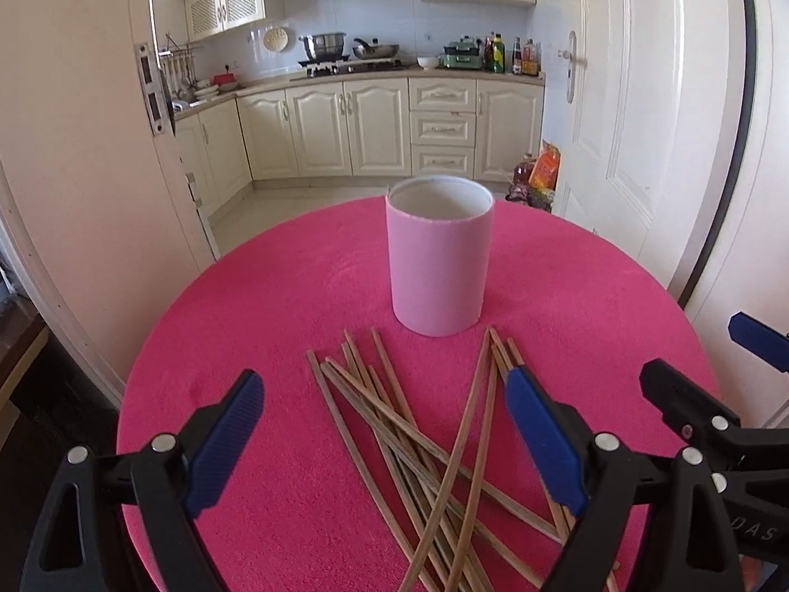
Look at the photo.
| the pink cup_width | 7.4 cm |
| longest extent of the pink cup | 13.2 cm |
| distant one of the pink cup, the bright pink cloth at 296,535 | the pink cup |
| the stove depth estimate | 198.9 cm |
